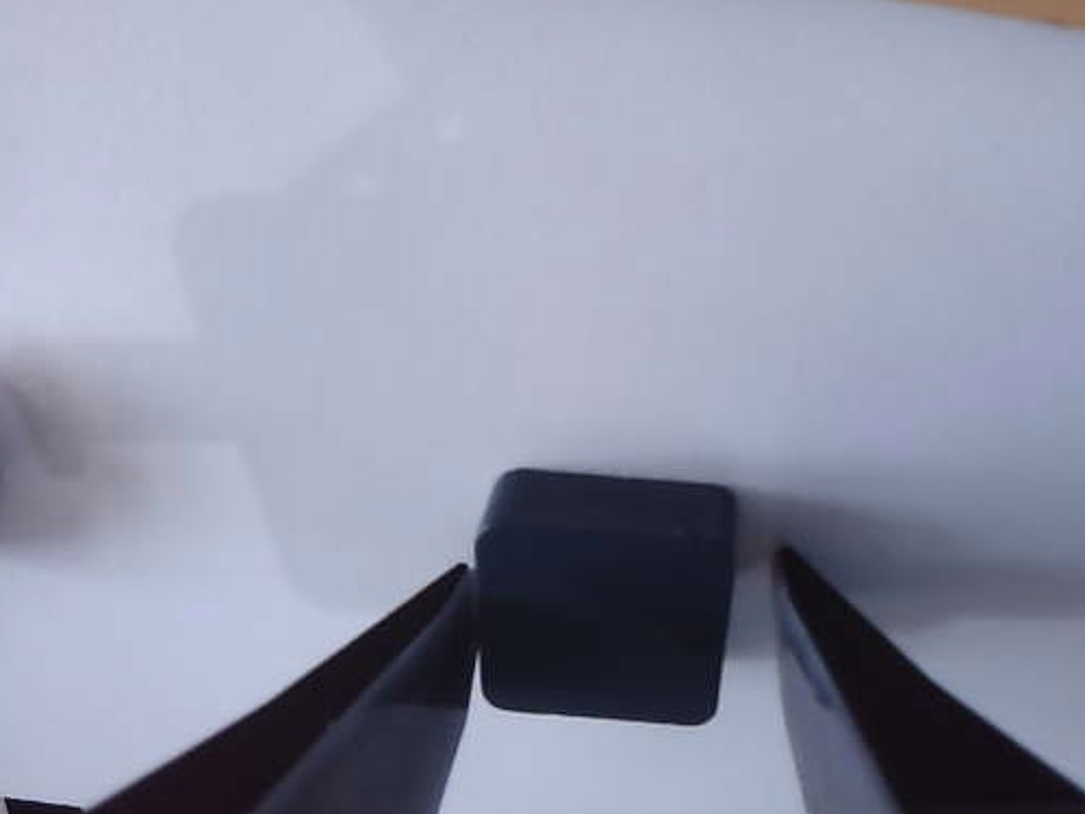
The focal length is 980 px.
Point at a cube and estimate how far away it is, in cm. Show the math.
Pixel: (606, 591)
Opposite edges: (477, 587), (730, 608)
Size in the image = √((730 - 477)² + (608 - 587)²) = 254 px
Real size ≈ 3.0 cm
Depth = focal length · real size / size in the image = 980 · 3.0 / 254 = 11.6 cm
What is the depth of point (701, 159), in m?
0.104
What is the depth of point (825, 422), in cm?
11.9
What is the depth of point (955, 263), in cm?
10.9
